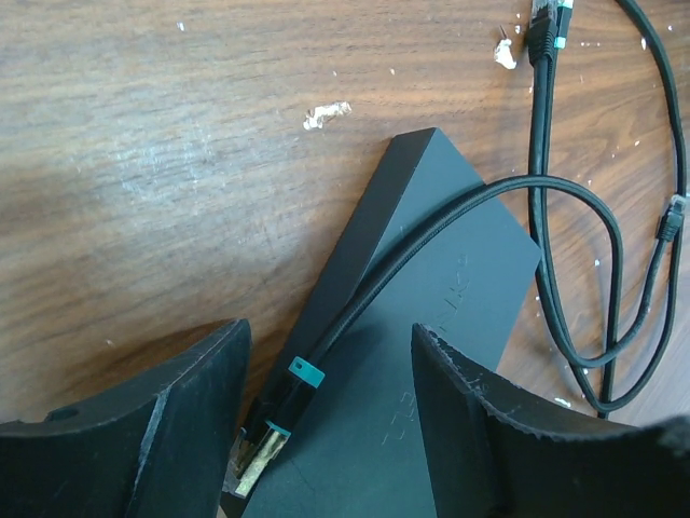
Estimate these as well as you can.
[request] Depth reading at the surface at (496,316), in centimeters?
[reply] 20.1 cm.
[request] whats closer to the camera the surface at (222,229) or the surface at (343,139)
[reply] The surface at (222,229).
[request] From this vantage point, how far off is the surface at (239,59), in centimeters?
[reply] 14.3 cm.
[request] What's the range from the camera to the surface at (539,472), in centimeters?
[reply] 5.2 cm.
